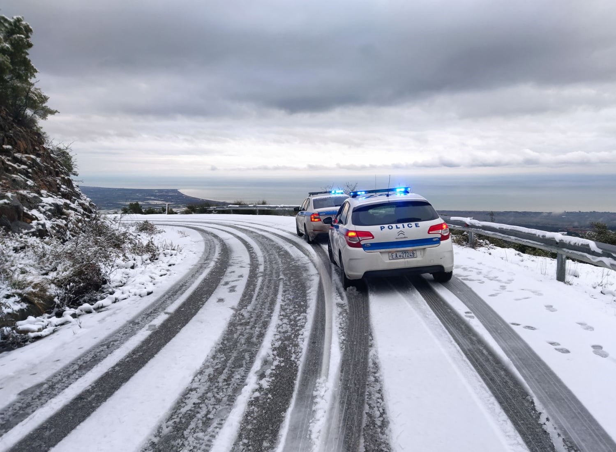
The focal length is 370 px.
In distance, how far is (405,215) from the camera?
6.31 m

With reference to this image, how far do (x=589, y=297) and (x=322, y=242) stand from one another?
300 inches

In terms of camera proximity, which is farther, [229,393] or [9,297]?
[9,297]

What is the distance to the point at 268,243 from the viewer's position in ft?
40.4

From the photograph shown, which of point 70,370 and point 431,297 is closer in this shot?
point 70,370

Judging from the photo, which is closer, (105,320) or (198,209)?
(105,320)

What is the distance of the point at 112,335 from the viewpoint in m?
4.76

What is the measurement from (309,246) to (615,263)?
7.73 meters

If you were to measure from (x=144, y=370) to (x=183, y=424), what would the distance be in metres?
1.16

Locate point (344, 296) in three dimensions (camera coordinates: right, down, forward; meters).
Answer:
(0.62, 1.18, 6.14)

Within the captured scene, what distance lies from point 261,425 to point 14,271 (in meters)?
4.97

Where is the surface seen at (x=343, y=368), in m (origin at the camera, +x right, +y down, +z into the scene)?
(0.36, 1.43, 3.69)

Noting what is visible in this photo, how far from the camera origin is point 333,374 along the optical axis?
11.7 feet

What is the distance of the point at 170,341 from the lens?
4.50 meters

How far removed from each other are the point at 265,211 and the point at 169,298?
22854 mm

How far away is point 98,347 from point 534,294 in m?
6.34

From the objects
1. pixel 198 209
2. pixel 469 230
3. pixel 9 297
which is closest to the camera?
pixel 9 297

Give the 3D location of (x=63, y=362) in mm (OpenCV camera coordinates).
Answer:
(-2699, 1511, 4047)

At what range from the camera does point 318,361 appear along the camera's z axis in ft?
12.6

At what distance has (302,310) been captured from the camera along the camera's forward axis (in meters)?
5.47

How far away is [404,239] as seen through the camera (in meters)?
6.07

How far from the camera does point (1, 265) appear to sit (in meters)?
5.49

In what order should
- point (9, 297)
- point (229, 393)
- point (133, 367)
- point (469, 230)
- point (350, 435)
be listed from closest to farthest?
point (350, 435), point (229, 393), point (133, 367), point (9, 297), point (469, 230)
